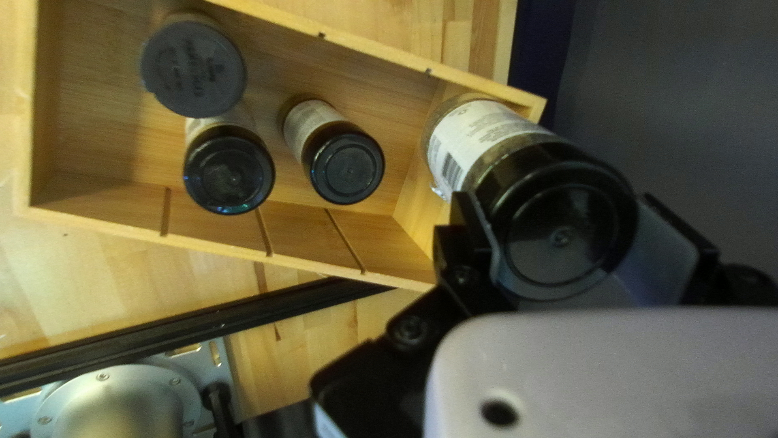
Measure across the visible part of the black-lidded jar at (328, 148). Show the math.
Actual size: about 3.9 cm
Endpoints: (302, 165), (360, 129)
Apparent size = sqrt((360 - 302)^2 + (165 - 129)^2) = 68 px
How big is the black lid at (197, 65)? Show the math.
Actual size: about 4.1 cm
Endpoints: (160, 103), (226, 37)
Apparent size = sqrt((226 - 160)^2 + (103 - 37)^2) = 93 px
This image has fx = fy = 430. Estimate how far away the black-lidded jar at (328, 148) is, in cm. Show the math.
Depth = focal length * actual size / apparent size = 430 * 3.9 / 68 = 24.7 cm
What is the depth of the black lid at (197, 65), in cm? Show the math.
Depth = focal length * actual size / apparent size = 430 * 4.1 / 93 = 19.0 cm
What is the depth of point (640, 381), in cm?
7.2
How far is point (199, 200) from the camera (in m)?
0.217
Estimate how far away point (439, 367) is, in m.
0.085
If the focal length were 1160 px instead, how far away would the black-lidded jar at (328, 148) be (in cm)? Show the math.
Depth = focal length * actual size / apparent size = 1160 * 3.9 / 68 = 66.5 cm
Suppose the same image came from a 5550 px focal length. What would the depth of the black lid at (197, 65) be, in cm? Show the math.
Depth = focal length * actual size / apparent size = 5550 * 4.1 / 93 = 244.7 cm
